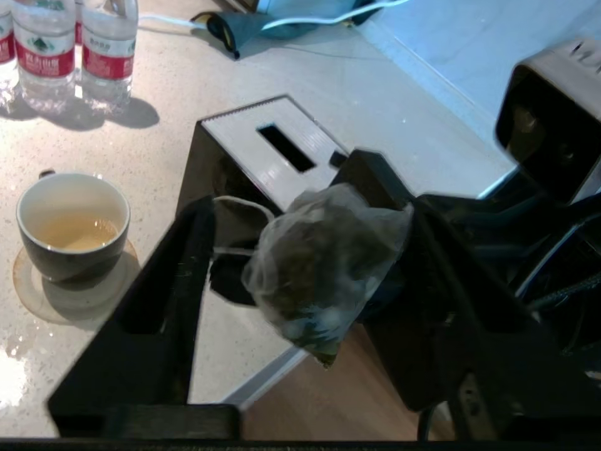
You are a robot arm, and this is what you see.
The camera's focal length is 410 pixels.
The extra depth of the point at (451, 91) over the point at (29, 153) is 18.0 inches.
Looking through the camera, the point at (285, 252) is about 4.5 inches away.
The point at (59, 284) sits 15.2 inches from the camera.
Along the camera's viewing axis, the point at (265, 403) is 51.3 inches out.
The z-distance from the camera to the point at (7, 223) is 16.3 inches.
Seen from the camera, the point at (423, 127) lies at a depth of 33.7 inches.
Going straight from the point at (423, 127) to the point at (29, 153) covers 27.7 inches.
